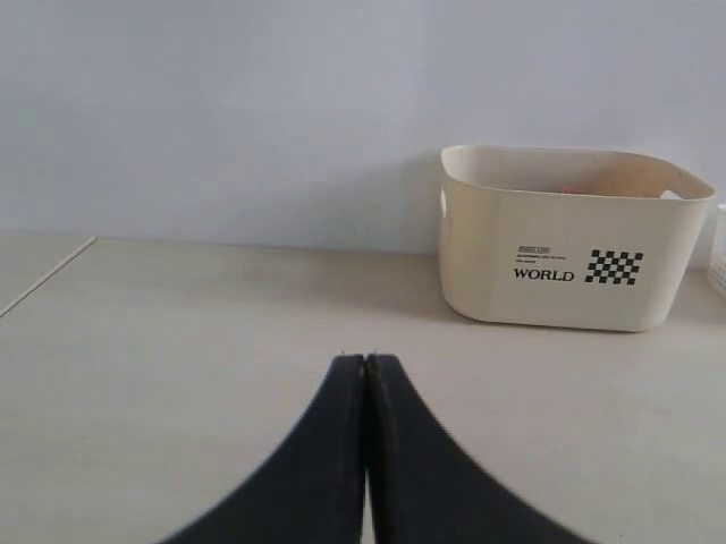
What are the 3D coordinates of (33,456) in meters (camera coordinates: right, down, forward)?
(-0.222, 0.141, 0.382)

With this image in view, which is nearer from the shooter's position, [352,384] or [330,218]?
[352,384]

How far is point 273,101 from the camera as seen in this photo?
631 millimetres

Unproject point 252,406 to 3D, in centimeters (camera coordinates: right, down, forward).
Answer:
(-8.4, 12.4, 43.7)

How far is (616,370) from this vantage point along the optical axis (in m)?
0.505

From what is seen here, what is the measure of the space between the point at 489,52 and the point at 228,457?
0.472 meters

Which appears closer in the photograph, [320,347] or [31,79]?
[320,347]

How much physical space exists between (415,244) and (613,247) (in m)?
0.249

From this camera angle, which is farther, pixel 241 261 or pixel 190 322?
pixel 241 261

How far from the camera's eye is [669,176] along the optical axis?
62.3 cm

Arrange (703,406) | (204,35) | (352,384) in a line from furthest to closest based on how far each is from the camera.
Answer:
(204,35) → (703,406) → (352,384)

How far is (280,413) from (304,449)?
36.9cm

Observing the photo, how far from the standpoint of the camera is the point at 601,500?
370mm

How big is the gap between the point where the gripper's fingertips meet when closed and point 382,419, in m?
0.032

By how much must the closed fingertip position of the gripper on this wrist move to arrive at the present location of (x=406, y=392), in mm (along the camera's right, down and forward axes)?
(6, -6, -22)

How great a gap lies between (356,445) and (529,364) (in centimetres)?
45.0

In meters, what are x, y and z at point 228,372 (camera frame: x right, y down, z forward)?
(-0.111, 0.105, 0.472)

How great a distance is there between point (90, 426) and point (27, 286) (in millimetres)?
252

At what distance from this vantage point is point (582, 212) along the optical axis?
0.507m

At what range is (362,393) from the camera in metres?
0.097

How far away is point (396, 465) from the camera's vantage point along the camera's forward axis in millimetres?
75

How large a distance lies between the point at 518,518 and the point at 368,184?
620 millimetres

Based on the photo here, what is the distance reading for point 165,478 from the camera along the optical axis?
37.1 centimetres

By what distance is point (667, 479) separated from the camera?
389mm

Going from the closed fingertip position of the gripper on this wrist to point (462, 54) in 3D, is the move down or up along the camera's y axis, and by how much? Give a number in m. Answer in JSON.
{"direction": "up", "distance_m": 0.239}

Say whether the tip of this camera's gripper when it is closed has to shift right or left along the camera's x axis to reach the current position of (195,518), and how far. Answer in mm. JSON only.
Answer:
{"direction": "left", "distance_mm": 101}

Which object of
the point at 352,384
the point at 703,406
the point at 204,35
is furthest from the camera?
the point at 204,35
